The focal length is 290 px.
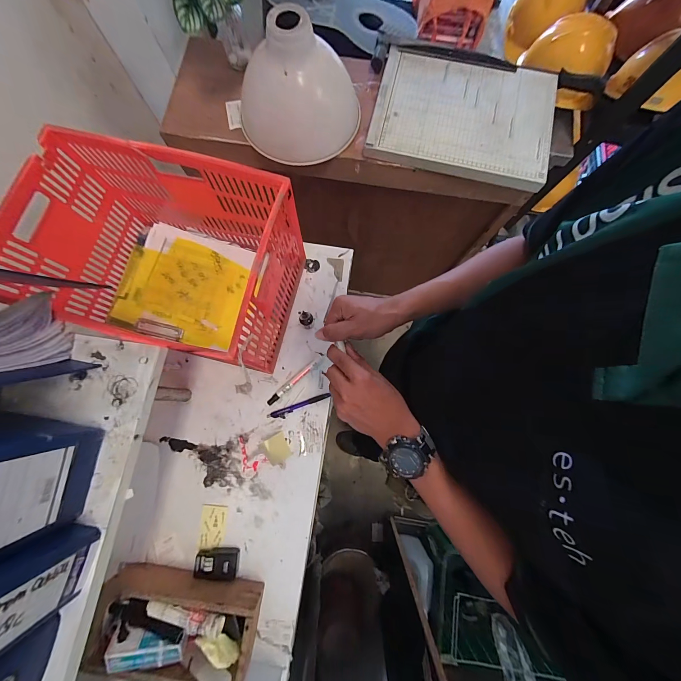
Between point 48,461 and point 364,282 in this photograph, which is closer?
point 48,461

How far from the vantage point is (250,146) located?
674mm

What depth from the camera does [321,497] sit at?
1156mm

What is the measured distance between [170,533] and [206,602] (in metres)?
0.146

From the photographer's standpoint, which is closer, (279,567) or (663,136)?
(663,136)

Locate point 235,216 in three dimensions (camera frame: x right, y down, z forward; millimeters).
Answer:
(-198, -234, 542)

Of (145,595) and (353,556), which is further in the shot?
(353,556)

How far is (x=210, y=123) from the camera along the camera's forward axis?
0.682 meters

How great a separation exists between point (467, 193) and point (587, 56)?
0.572 metres

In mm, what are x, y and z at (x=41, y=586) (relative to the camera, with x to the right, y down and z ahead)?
(-278, 229, 266)

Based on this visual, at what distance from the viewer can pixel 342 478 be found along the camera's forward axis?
1.390 m

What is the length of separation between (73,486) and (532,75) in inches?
44.57

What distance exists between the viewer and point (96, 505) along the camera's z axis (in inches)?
13.47

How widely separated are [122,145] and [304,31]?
0.384 metres

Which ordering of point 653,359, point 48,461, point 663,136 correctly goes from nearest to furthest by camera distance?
point 653,359, point 663,136, point 48,461

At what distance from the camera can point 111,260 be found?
0.588m

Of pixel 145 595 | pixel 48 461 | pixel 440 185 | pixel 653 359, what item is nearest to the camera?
pixel 653 359

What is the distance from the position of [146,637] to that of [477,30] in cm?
164.3

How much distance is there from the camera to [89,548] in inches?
12.74

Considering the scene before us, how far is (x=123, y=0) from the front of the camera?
80.0 cm

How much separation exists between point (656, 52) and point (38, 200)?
53.72 inches

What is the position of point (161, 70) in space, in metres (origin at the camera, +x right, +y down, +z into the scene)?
(-0.596, -0.903, 0.957)

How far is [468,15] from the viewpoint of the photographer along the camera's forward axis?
84.9 cm
